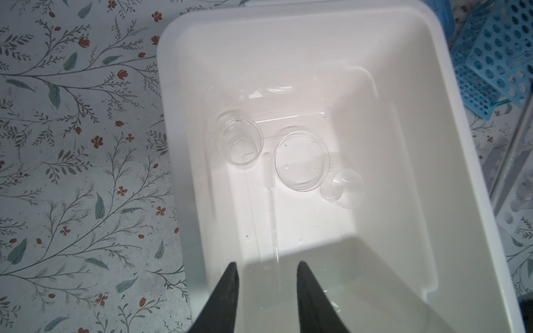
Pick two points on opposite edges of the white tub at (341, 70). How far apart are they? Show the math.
Physical size ≈ 23.5 cm
Edge pixels: (174, 195), (475, 157)
Apparent size = √((475 − 174)² + (195 − 157)²) = 303 px
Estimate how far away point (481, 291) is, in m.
0.155
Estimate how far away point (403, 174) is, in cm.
20.9
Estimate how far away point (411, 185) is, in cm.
20.2
